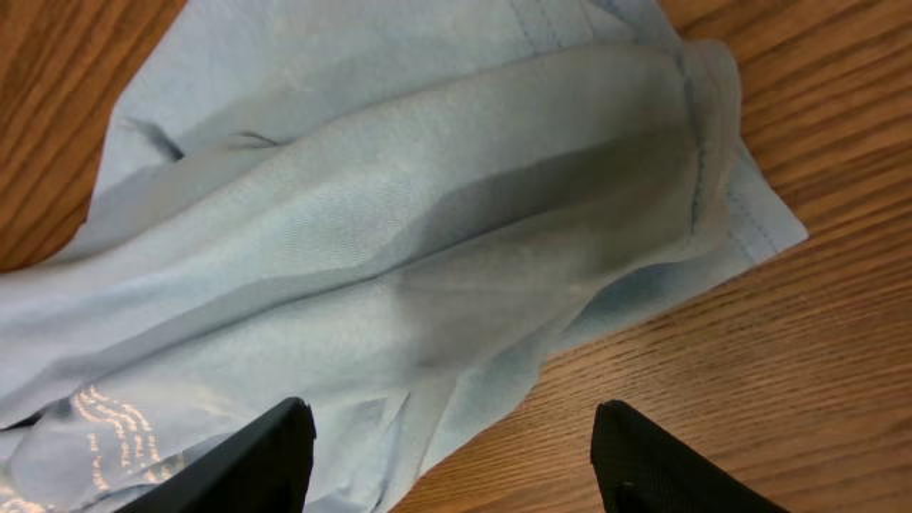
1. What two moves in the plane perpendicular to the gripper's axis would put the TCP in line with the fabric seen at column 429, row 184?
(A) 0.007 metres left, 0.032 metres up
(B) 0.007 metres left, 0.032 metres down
(A)
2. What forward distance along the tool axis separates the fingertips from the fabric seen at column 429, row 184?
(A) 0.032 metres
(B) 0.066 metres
(B)
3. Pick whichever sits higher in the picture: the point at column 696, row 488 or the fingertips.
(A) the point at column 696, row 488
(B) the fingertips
(B)
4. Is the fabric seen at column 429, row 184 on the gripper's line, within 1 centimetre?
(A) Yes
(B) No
(B)
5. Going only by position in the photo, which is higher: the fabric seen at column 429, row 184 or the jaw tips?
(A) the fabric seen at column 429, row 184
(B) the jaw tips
(A)
